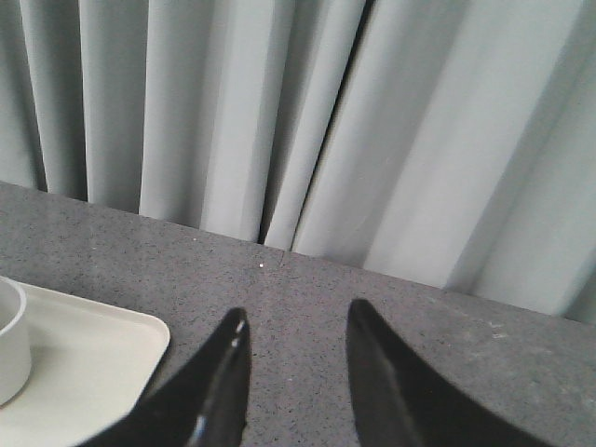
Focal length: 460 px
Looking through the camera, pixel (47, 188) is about 0.718m away.
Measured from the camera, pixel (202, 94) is 0.623m away.
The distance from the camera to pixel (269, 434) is 0.429m.
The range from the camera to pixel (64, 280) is 0.550m.
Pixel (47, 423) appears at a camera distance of 0.399m.
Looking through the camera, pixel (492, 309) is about 0.653m away.
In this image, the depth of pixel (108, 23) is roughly 0.588m.
